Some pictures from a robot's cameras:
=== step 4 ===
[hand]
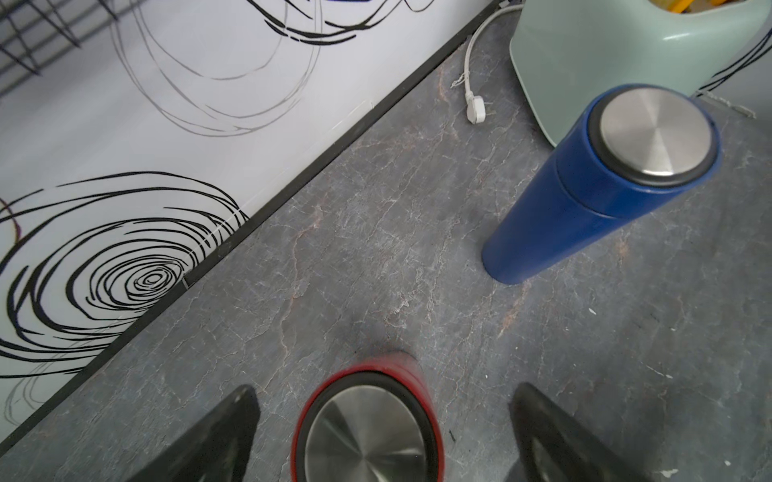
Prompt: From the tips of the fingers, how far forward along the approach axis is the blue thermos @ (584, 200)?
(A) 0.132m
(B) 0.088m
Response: (B) 0.088m

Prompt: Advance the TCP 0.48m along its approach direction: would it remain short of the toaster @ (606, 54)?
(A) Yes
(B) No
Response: (B) No

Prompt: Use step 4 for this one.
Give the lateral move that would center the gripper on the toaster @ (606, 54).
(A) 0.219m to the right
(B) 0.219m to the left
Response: (A) 0.219m to the right

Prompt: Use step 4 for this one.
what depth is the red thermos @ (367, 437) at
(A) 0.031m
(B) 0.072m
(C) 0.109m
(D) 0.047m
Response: (C) 0.109m

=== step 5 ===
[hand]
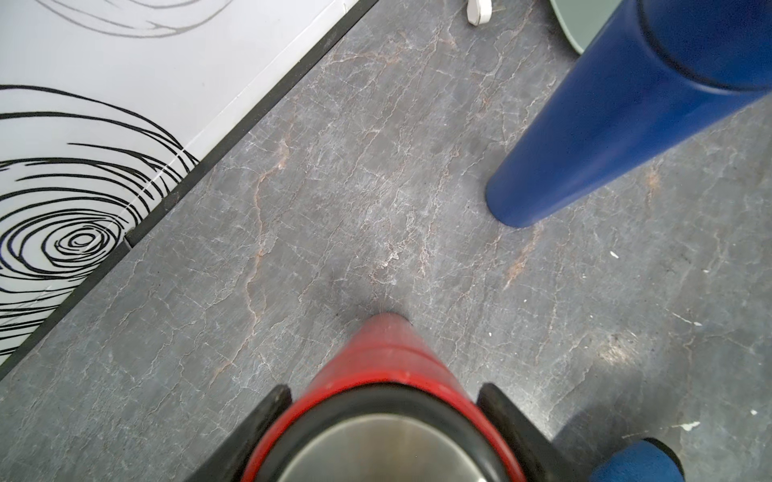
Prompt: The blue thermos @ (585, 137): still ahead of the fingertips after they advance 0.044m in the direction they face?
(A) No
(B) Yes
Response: (B) Yes

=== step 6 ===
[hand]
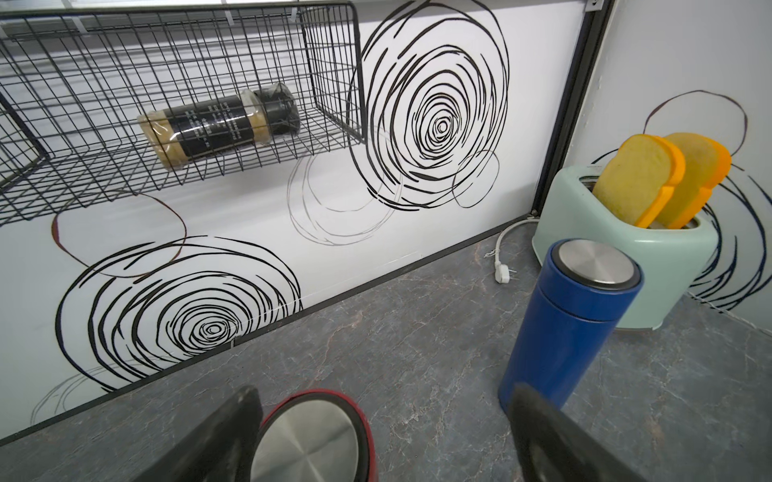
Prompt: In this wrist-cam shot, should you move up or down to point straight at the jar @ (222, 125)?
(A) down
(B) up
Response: (B) up

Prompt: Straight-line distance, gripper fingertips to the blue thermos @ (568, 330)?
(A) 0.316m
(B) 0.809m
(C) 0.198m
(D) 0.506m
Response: (C) 0.198m

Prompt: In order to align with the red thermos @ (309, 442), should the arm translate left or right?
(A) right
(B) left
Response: (B) left

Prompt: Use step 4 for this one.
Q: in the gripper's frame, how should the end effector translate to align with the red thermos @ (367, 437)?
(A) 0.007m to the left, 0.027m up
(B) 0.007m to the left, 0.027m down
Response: (B) 0.007m to the left, 0.027m down

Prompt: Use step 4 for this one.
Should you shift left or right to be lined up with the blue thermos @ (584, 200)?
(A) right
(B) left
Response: (A) right

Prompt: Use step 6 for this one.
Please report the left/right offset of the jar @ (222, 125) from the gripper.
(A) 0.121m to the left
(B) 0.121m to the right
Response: (A) 0.121m to the left

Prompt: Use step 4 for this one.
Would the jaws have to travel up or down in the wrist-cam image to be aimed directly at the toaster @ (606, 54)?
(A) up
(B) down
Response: (A) up

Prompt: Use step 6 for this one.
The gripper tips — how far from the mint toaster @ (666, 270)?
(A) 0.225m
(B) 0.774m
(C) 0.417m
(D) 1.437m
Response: (C) 0.417m

